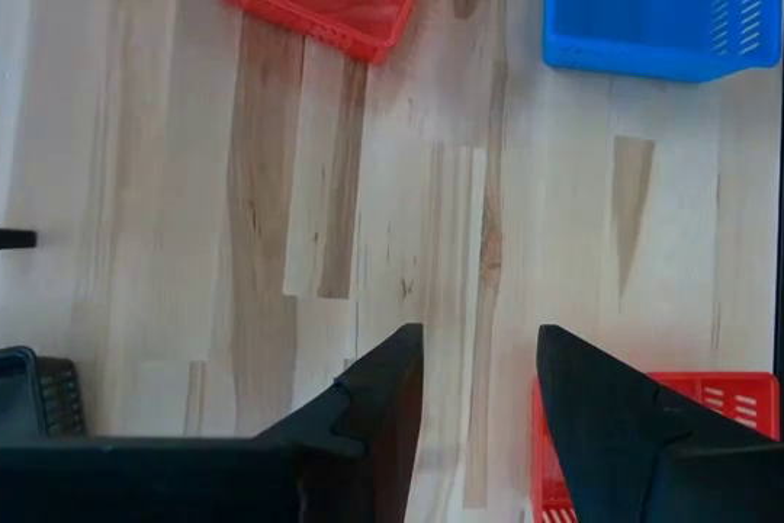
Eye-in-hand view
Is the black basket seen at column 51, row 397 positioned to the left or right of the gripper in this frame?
Left.
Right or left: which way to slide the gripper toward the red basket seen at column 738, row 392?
Right.
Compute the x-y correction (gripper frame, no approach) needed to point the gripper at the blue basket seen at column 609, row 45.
Right by 0.092m / up by 0.085m.
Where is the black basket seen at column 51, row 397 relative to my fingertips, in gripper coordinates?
Left by 0.235m / down by 0.105m / forward by 0.125m.
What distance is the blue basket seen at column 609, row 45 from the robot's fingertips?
0.261m.
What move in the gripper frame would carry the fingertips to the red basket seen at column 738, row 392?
Right by 0.182m / down by 0.129m / forward by 0.165m.
